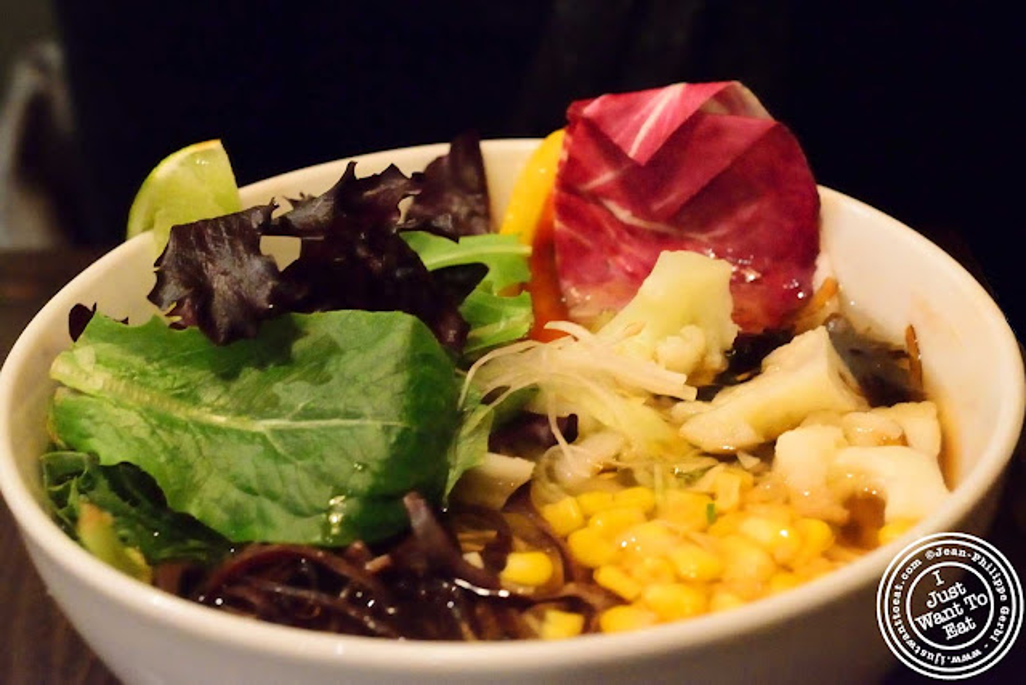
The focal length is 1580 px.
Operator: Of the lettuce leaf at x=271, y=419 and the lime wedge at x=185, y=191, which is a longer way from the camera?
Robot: the lime wedge
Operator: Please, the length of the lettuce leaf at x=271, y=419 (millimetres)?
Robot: 84 mm
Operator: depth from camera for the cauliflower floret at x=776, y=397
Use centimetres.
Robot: 34 cm
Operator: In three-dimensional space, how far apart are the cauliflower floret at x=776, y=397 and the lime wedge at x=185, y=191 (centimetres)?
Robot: 14 cm
